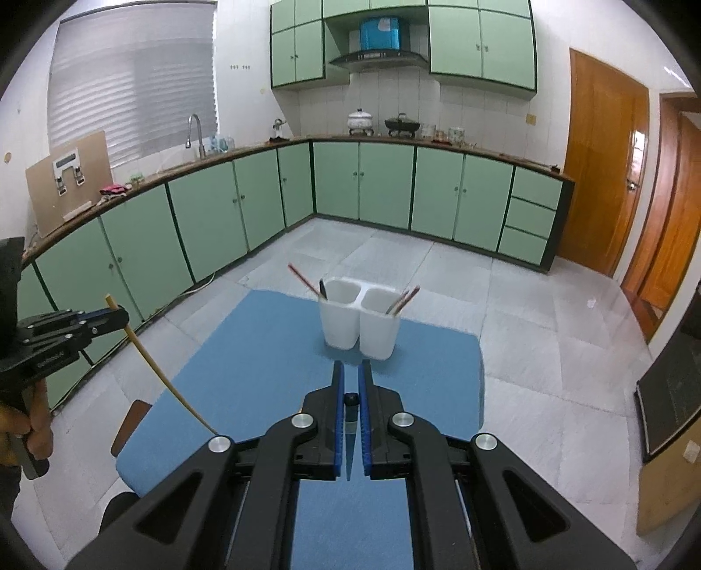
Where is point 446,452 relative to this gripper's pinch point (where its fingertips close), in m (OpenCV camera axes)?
(0.024, 0.004, -0.070)

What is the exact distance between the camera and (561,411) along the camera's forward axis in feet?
2.774

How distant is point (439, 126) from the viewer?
194.2cm

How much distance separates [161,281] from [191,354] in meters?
0.523

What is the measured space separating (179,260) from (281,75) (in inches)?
78.30

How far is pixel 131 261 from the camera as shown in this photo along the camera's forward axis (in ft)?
3.561

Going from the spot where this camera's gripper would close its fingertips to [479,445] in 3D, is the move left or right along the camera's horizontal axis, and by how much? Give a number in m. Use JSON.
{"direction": "right", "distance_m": 0.033}

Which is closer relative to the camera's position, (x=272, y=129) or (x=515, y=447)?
(x=515, y=447)

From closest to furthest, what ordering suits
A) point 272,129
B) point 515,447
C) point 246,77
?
point 515,447
point 246,77
point 272,129

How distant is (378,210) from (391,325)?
1902 mm

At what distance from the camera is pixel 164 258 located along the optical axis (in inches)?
50.47

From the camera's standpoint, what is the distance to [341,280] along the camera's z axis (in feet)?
1.688

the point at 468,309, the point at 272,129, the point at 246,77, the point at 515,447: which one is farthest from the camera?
the point at 272,129

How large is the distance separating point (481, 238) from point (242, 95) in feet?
7.893

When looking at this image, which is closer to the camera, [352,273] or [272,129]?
[352,273]

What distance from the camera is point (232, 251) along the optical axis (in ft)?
5.707

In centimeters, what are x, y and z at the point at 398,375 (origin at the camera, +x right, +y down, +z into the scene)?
(8.8, 14.4, 48.5)

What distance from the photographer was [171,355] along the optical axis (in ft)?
3.717

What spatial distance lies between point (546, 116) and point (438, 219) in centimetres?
142.6

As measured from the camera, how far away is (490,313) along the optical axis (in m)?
1.380

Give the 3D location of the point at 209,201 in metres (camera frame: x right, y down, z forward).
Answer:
(-0.879, -0.604, 1.435)

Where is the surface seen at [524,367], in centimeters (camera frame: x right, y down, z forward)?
(83.3, 33.1, 106.6)

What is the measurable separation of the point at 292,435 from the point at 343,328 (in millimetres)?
432

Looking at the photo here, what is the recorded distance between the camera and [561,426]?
2.583ft

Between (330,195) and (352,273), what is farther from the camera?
(330,195)

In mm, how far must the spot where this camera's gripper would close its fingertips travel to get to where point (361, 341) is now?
383

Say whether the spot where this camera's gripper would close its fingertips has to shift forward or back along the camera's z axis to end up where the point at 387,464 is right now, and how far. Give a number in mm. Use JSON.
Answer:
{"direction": "back", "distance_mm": 68}
